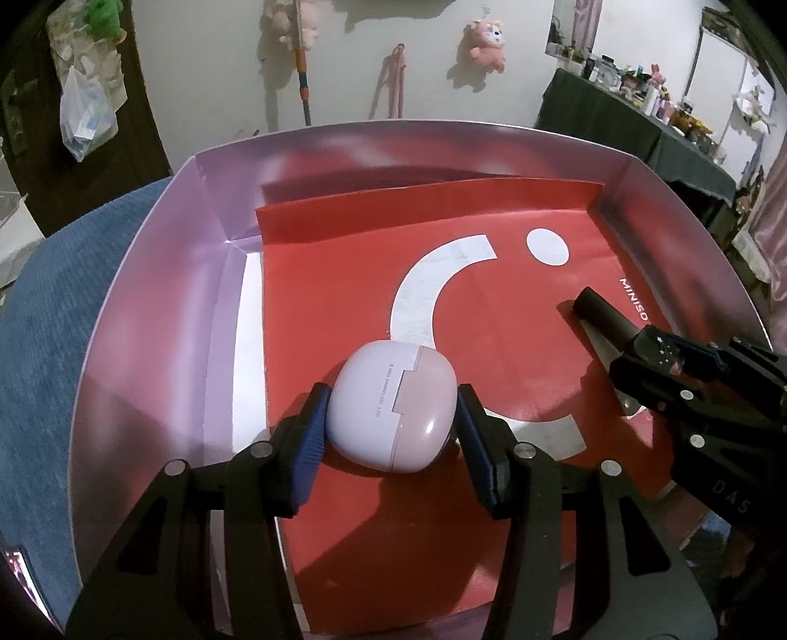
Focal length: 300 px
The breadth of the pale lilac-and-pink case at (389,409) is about 4.5 cm.
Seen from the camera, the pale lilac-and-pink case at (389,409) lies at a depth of 9.8 cm.
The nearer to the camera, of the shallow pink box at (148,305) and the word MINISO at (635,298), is the shallow pink box.
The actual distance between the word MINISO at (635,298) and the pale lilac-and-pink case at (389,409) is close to 18.7 cm.
